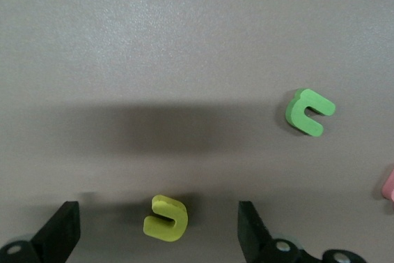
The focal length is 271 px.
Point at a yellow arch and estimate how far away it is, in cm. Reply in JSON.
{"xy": [165, 218], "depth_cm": 16.6}
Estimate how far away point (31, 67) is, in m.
0.15
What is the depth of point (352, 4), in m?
0.16
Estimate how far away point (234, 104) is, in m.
0.16
